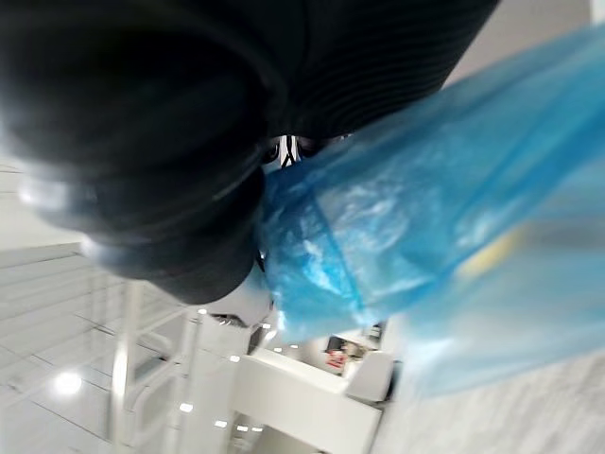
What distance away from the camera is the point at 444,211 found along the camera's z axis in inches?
3.26

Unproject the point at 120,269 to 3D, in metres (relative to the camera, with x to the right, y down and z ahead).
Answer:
(-0.037, 0.006, 0.061)

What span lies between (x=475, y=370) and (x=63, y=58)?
0.168 metres

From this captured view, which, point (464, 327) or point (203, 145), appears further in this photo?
point (464, 327)

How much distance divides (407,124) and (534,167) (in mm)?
35

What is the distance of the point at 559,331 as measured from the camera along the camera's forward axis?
11.7cm

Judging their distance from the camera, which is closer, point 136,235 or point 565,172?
point 136,235

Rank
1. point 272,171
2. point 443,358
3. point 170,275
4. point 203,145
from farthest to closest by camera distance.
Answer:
point 443,358
point 272,171
point 170,275
point 203,145

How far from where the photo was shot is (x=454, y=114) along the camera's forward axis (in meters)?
0.080

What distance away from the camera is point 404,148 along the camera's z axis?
0.264 feet

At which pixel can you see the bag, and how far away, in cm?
(425,218), 8.4 cm

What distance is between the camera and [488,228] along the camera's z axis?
104 mm

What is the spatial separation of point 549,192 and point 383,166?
0.051 meters

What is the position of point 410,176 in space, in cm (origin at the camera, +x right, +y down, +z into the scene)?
(3.4, -1.8, 8.2)

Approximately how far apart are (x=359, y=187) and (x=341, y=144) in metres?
0.014

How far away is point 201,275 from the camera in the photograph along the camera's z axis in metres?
0.069

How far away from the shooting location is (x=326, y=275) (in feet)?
0.312

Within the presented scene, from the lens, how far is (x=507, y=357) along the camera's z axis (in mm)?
131
